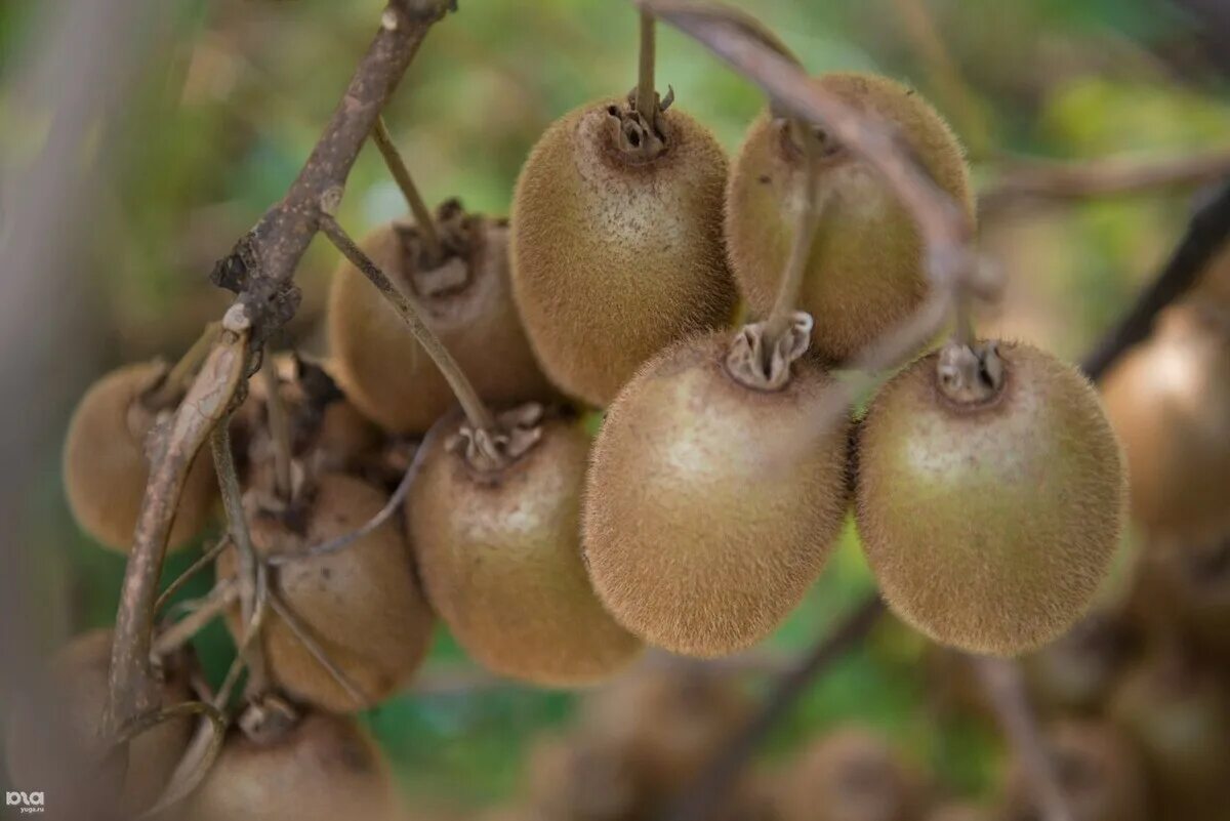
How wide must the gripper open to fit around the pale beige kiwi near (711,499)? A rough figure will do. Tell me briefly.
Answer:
About 0.05 m, judging by the image.
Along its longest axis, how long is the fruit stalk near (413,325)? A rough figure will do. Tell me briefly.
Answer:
Looks like 0.06 m.
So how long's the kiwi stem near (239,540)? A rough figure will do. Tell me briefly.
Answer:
Looks like 0.06 m.
